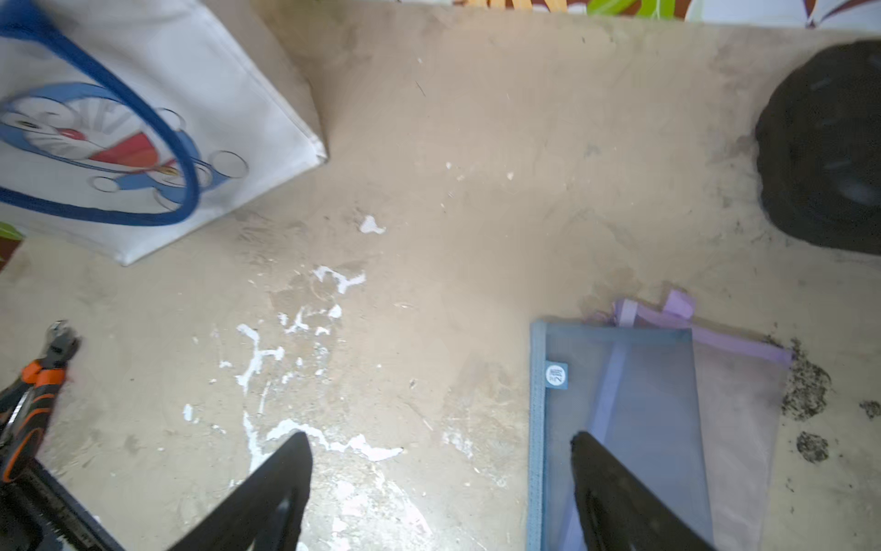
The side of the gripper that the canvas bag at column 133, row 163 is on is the left.
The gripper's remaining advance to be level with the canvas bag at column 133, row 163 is 27.0 cm.
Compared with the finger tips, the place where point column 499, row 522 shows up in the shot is lower.
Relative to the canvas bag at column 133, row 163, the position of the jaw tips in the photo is lower.
